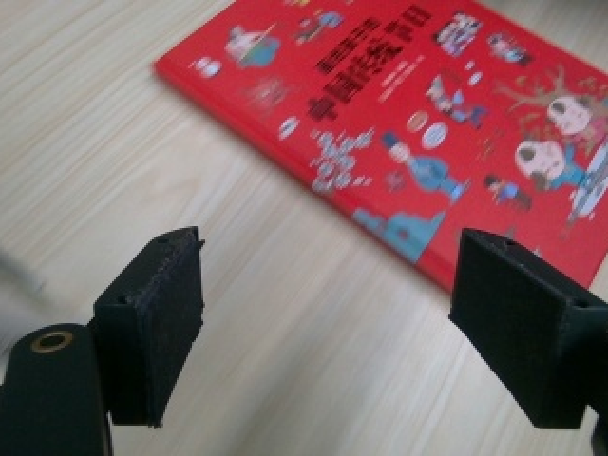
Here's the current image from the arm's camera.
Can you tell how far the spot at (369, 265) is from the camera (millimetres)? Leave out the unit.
200
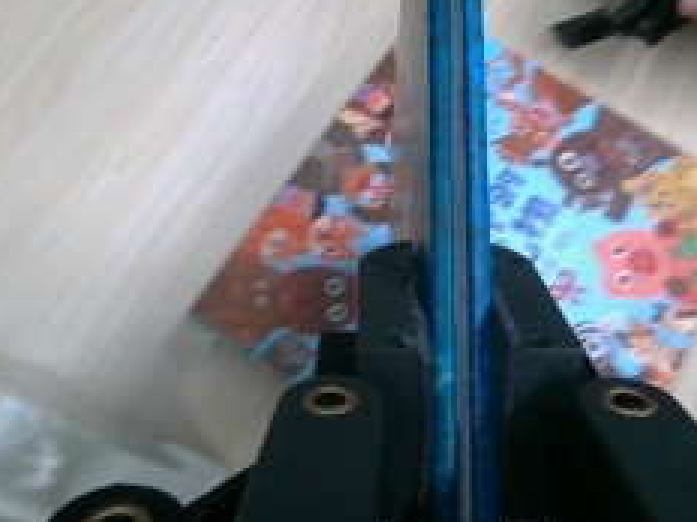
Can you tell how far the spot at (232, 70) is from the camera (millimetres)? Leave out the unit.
461
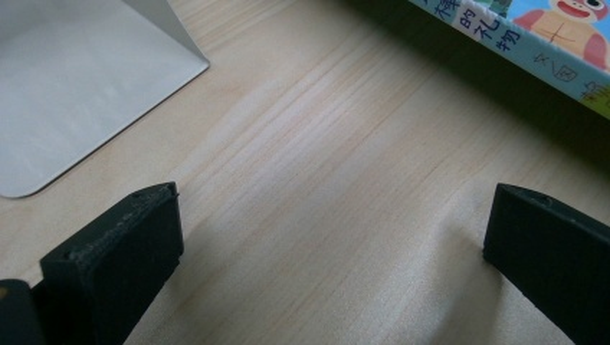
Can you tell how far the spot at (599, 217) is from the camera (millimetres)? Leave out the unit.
100
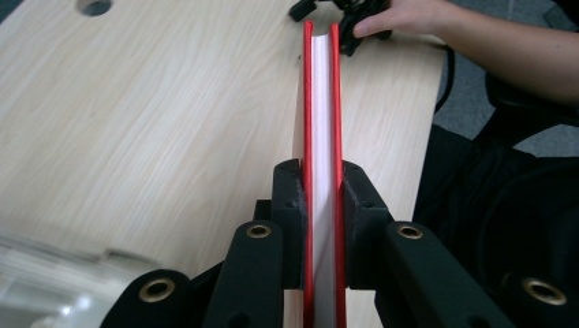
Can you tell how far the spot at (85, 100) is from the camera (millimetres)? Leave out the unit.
374
